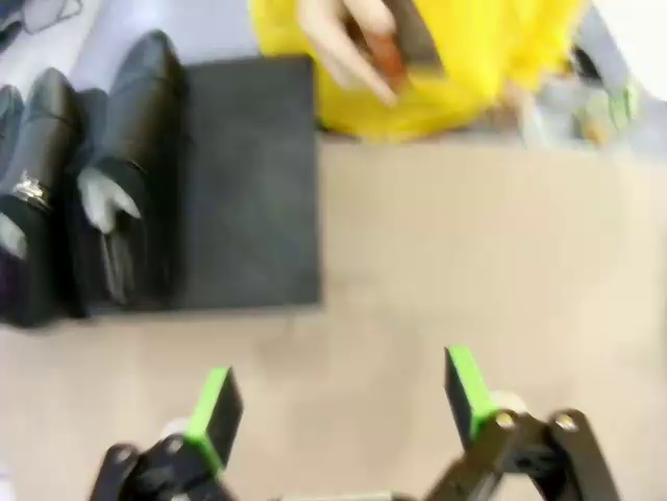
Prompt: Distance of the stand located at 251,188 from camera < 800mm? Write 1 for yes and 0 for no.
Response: 1

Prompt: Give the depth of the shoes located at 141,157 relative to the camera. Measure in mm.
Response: 247mm.

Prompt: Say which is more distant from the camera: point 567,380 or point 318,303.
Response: Point 567,380.

